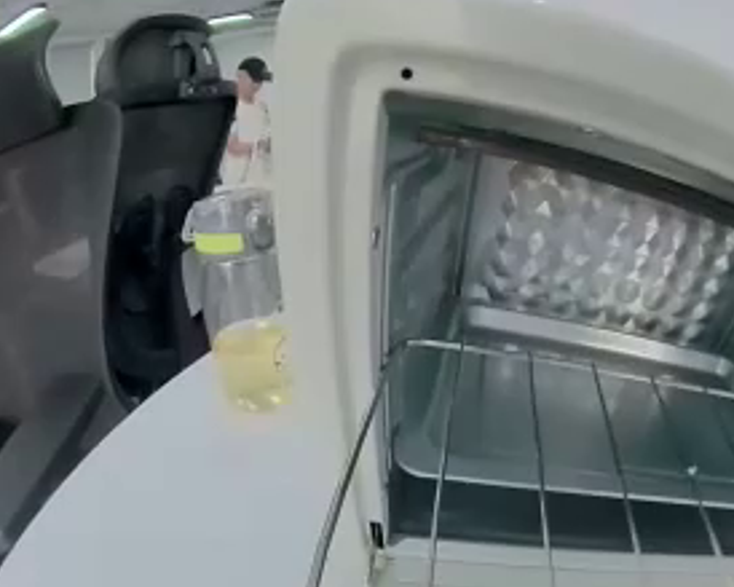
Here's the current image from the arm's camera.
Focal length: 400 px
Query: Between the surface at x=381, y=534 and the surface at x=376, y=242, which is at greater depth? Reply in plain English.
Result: The surface at x=381, y=534, by depth.
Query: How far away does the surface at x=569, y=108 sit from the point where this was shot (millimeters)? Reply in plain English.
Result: It's roughly 104 millimetres from the lens.
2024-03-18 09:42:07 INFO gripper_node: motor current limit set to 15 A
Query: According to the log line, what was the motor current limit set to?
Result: 15 A
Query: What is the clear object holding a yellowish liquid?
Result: A bottle
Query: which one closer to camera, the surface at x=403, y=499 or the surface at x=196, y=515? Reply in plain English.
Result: the surface at x=403, y=499
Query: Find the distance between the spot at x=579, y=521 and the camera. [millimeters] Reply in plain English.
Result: 196 millimetres from the camera.
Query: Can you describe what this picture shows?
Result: An open, pale toaster oven with a wire rack sits on a white table beside a clear bottle, with dark office chairs and a person in a black cap in the background.
